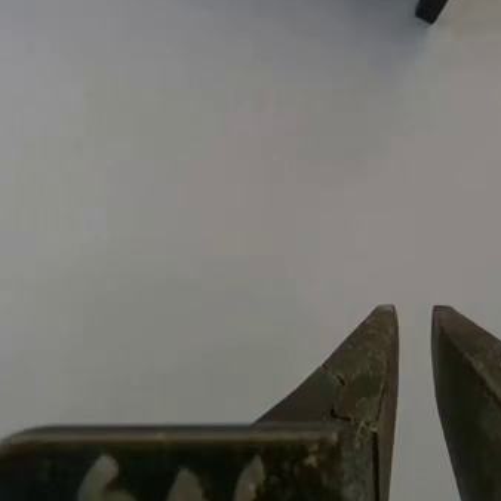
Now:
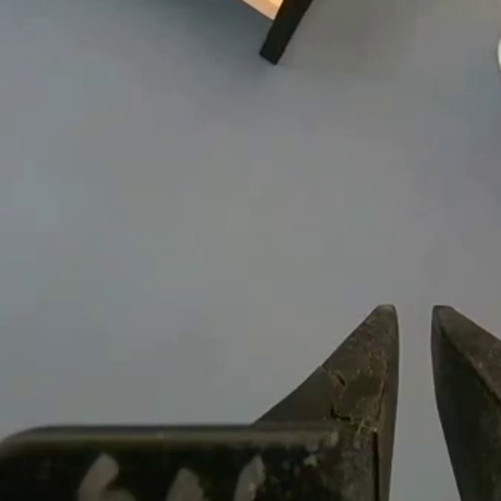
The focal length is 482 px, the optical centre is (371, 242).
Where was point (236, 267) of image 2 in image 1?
[411, 235]
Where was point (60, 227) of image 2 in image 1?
[252, 207]
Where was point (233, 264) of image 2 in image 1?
[408, 232]
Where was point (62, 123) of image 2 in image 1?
[245, 109]
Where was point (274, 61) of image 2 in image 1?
[431, 20]
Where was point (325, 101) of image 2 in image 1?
[482, 59]
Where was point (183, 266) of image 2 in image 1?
[362, 236]
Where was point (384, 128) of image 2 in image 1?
out of view
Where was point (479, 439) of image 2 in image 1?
on the gripper
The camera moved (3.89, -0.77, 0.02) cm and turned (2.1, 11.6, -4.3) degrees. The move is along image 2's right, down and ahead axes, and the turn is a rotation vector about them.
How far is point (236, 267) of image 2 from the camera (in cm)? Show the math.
Match in image 1: (411, 235)
Lens distortion: small
Without the rotation = (411, 235) rotated by (-2.1, -11.6, 4.3) degrees = (313, 252)
Shift in x = 313 - 236 = 77 px
Pixels from centre = 313 - 371 = -58 px
Depth = (focal length * move right - pixels from centre * move ahead) / shift = (482 * 3.89 - (-58) * 0.02) / 77 = (1874.98 - (-1.16)) / 77 = 1876.14 / 77 = 24.4 cm
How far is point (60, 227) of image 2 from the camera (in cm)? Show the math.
Match in image 1: (252, 207)
Lens distortion: small
Without the rotation = (252, 207) rotated by (-2.1, -11.6, 4.3) degrees = (145, 210)
Shift in x = 145 - 60 = 85 px
Pixels from centre = 145 - 371 = -226 px
Depth = (focal length * move right - pixels from centre * move ahead) / shift = (482 * 3.89 - (-226) * 0.02) / 85 = (1874.98 - (-4.52)) / 85 = 1879.5 / 85 = 22.1 cm
